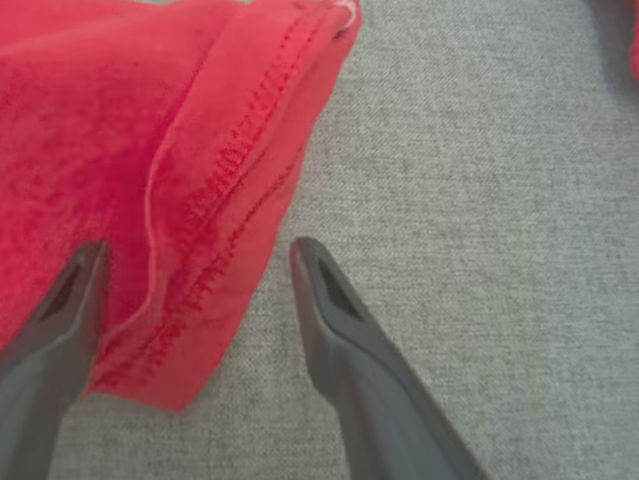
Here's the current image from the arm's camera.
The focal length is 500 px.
Taking depth into account, pixel x=420, y=201 and pixel x=467, y=367 are 4 centimeters apart.
Pixel x=282, y=152 and pixel x=563, y=454 sit about 10 centimeters from each other.
Between pixel x=418, y=48 and pixel x=30, y=241, the one that lies farther from the camera is pixel x=418, y=48.
The distance separating pixel x=7, y=463 and pixel x=30, y=241 is roughly 5 centimeters.
